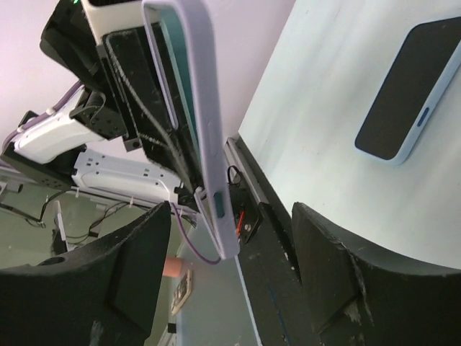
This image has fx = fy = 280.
Query: Along the approach axis only, how far from the fingertips to the phone at (425, 66)?
Result: 176 mm.
Query: Determine whether the phone at (425, 66) is positioned to the right of the gripper in the frame.
Result: Yes.
